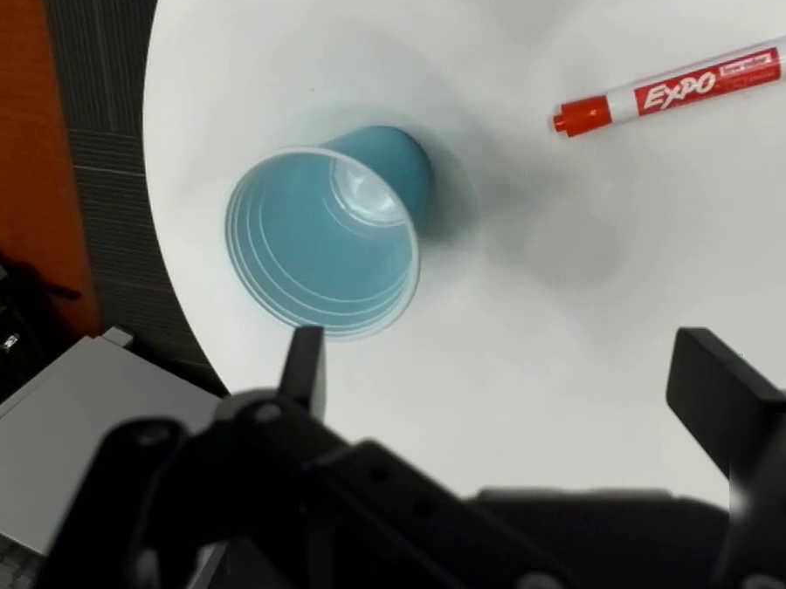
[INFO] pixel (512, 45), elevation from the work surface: 0 mm
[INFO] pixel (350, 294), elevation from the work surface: 86 mm
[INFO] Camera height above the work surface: 365 mm
